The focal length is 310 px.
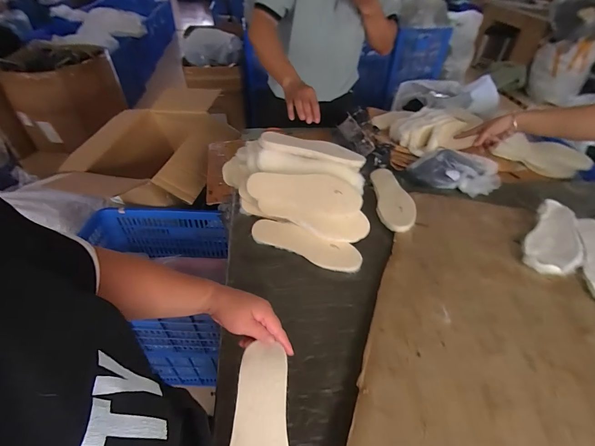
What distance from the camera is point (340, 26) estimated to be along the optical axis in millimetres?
1130

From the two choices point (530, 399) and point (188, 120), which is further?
point (188, 120)

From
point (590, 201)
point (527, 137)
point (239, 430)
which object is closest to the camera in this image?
point (239, 430)

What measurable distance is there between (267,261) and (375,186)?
40.4 cm

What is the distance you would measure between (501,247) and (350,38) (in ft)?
3.034

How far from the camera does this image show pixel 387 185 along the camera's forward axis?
894 mm

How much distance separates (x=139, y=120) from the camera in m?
1.359

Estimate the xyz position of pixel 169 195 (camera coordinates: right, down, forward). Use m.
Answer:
(-0.464, -0.101, 1.106)

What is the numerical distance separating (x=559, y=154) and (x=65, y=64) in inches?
111.08

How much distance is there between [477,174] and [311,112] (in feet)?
1.740

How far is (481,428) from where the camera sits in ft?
1.462

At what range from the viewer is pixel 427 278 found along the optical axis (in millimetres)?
659

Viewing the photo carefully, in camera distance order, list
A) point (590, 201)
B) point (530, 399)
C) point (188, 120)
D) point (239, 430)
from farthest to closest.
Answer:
point (188, 120), point (590, 201), point (530, 399), point (239, 430)

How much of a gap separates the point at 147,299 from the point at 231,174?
1.773 ft

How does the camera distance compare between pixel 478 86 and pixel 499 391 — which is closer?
pixel 499 391

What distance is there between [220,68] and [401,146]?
1846 millimetres

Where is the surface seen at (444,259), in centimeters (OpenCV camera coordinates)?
(33.2, 8.3, 69.0)

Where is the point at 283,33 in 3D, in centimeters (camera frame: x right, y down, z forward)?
(-4.8, -65.0, 105.1)

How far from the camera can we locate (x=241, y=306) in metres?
0.449

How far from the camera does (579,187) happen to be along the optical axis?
94.7 cm

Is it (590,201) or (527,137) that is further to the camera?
(527,137)

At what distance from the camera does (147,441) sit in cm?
23.5

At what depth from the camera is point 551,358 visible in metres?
0.515
